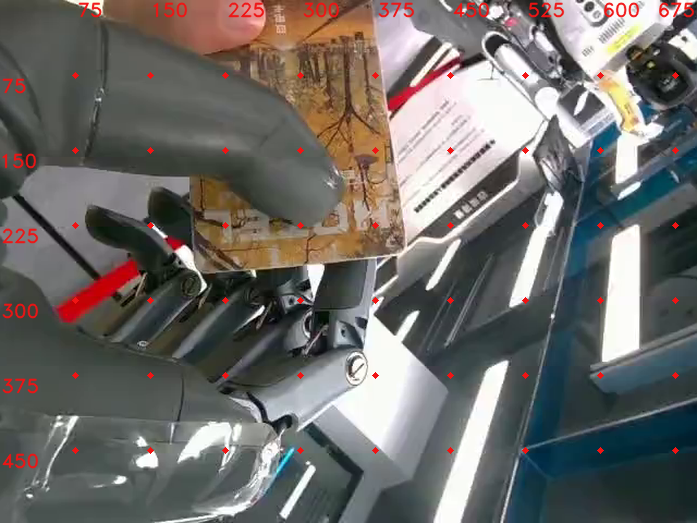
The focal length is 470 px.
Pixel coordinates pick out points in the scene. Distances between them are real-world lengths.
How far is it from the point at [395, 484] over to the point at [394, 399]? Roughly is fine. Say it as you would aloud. Fifty-seven centimetres.
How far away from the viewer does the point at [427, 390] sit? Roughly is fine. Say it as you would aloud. Three hundred sixty-one centimetres.
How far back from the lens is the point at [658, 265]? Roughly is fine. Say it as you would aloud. Two hundred eighty centimetres.
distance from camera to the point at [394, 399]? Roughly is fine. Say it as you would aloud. Three hundred forty-two centimetres.
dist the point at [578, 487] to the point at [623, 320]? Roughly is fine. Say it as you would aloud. Ninety centimetres.
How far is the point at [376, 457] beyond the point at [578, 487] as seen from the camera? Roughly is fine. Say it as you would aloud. One hundred seventeen centimetres.
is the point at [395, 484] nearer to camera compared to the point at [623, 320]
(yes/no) No.
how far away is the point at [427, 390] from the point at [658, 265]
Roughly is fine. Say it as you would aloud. One hundred seventy-five centimetres.
